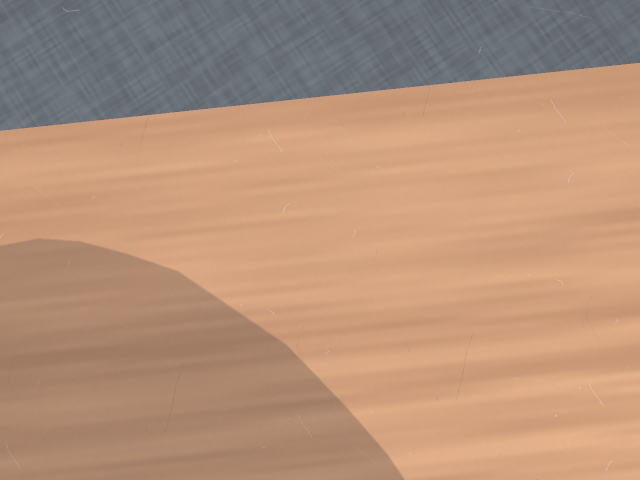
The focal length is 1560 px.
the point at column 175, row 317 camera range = 28.7 cm
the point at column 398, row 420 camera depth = 28.3 cm
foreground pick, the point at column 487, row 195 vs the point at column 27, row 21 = the point at column 487, row 195
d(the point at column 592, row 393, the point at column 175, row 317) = 7.7 cm
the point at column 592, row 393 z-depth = 28.4 cm
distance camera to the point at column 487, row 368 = 28.5 cm
